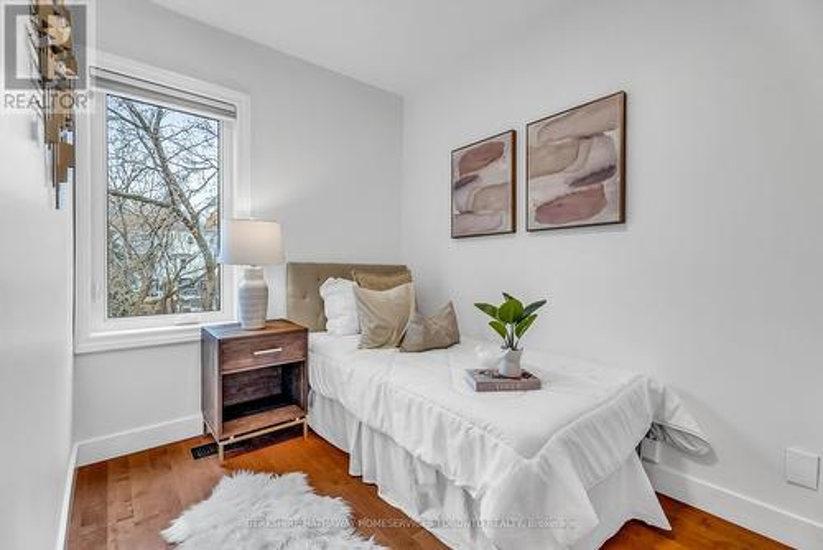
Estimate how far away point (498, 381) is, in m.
1.564
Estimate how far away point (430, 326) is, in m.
2.258
